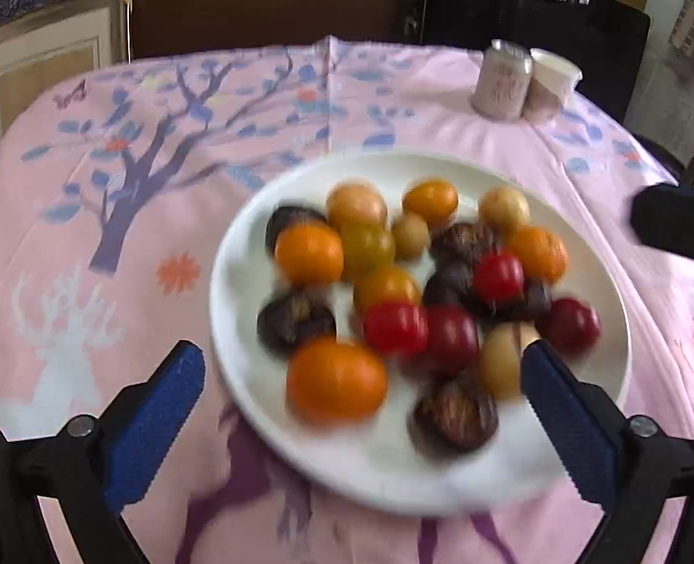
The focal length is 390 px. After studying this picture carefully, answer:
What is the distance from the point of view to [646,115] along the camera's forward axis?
3.801 ft

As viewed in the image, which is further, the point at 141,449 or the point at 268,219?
the point at 268,219

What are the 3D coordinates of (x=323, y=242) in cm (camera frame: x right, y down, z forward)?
(-1.2, -2.1, 20.3)

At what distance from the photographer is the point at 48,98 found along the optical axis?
0.40 m

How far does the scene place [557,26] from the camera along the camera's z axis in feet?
3.05

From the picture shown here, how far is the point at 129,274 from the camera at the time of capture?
0.24 meters

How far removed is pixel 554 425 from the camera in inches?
3.51

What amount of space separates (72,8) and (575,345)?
1.31 m

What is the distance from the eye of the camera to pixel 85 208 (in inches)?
10.72

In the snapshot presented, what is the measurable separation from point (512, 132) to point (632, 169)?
0.16m

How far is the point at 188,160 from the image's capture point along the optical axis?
0.32 meters

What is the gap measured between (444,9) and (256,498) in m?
1.18

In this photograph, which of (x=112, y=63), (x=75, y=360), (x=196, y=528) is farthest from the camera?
(x=112, y=63)

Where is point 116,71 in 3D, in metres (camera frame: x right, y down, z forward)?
(-0.352, -0.301, 0.445)

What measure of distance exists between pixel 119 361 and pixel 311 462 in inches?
5.12

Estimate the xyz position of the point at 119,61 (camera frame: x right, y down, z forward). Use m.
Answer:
(-0.658, -0.596, 0.830)

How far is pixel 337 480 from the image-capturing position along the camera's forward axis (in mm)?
143

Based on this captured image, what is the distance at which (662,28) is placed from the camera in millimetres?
897

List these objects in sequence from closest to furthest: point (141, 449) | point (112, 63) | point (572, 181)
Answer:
point (141, 449)
point (572, 181)
point (112, 63)

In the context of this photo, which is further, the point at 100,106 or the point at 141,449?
the point at 100,106

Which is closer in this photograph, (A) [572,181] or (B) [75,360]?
(B) [75,360]

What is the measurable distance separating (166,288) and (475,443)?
0.20 metres

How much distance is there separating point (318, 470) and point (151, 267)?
178mm
